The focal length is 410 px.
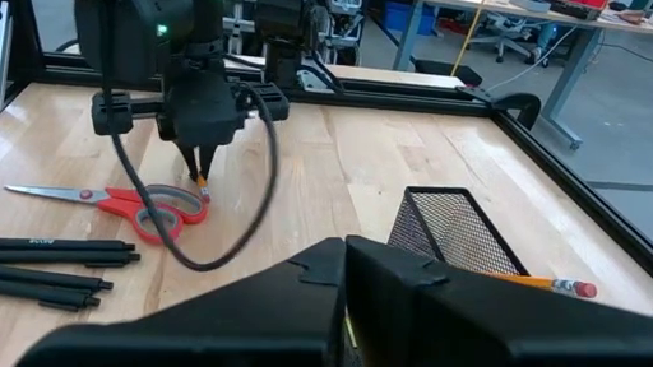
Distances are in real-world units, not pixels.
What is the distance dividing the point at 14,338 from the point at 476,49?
4.06m

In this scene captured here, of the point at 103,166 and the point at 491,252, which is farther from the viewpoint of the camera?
the point at 103,166

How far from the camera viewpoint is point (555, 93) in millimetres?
2833

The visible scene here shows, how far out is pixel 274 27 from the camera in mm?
566

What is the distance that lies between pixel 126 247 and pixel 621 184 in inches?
108.69

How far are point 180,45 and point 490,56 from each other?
385.2 cm

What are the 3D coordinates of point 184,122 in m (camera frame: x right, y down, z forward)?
(-0.115, -0.049, 0.326)

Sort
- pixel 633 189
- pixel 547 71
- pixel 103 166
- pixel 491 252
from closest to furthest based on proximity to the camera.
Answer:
pixel 491 252, pixel 103 166, pixel 633 189, pixel 547 71

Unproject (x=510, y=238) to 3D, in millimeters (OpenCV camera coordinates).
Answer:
(201, 61, 464)

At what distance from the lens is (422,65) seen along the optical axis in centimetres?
258.6

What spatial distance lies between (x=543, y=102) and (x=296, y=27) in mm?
2903

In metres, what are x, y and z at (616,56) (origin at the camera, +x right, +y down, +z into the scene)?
(3.186, -1.399, 4.689)

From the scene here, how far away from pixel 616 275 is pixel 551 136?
8.568 feet

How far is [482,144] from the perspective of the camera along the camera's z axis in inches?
25.28

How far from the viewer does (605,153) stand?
268.7cm

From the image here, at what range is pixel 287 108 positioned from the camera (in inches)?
16.32

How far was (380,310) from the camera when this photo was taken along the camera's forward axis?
75 millimetres

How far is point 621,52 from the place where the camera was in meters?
4.82

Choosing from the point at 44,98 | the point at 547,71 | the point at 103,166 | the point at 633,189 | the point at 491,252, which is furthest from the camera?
the point at 547,71

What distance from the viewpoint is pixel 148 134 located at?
1.652 ft

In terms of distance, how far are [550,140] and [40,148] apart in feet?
9.44

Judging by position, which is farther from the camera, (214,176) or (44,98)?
(44,98)

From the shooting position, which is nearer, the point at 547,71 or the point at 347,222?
the point at 347,222
